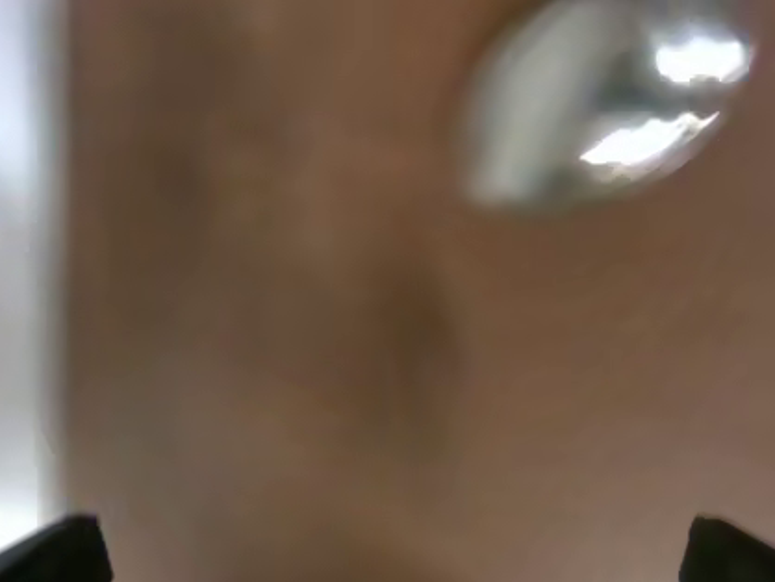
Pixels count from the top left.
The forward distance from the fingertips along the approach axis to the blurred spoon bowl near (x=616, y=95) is 7.4 cm.
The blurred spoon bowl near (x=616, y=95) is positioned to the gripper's right.
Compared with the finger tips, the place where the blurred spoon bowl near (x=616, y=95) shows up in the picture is higher.
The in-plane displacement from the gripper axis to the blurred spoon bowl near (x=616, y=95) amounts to 5.2 cm right and 6.2 cm up.
